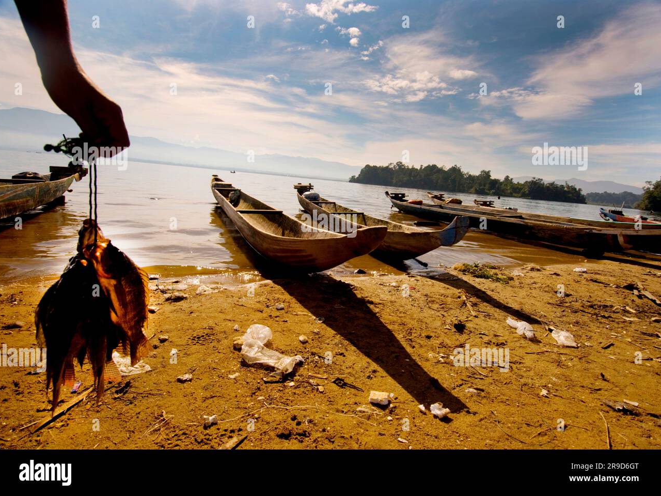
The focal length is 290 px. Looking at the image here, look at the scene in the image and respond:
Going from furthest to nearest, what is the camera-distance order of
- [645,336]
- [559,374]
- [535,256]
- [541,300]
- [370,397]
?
[535,256] → [541,300] → [645,336] → [559,374] → [370,397]

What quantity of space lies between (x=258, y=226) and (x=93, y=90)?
8700 mm

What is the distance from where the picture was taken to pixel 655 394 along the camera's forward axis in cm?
309

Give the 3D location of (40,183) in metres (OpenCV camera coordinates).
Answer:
(-10.07, -2.23, 9.87)

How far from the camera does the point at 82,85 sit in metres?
1.15

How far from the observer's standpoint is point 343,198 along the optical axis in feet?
116

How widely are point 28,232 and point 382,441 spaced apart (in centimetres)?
1215

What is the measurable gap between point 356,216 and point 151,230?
300 inches

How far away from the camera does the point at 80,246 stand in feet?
5.26

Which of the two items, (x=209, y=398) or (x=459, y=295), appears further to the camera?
(x=459, y=295)

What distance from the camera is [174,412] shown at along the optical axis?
7.94 feet

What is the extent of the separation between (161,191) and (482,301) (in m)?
27.3

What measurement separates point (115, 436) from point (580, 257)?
15244 mm

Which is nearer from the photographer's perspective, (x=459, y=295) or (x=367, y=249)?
(x=367, y=249)

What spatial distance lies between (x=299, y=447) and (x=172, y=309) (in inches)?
117

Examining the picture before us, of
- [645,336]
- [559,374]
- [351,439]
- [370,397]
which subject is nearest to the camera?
[351,439]

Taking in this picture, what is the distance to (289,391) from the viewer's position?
2.79m

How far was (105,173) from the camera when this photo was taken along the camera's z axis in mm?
39558

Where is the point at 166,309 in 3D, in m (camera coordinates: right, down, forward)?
(-2.43, 0.91, 4.23)

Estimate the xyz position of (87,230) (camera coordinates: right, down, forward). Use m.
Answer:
(-1.40, -0.10, 1.65)

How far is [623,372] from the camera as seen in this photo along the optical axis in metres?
3.49

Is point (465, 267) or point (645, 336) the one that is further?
point (465, 267)

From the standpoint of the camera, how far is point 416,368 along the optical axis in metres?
3.32
